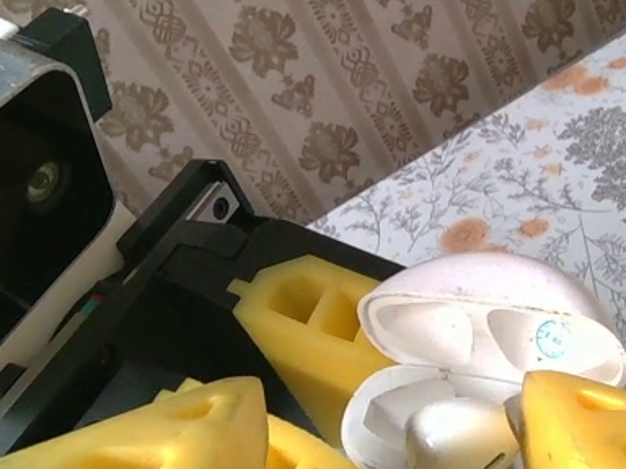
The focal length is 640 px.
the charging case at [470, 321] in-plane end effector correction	13 millimetres right / 2 millimetres up
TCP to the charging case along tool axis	16 millimetres
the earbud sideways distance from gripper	10 millimetres right
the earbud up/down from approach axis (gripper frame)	3 millimetres down
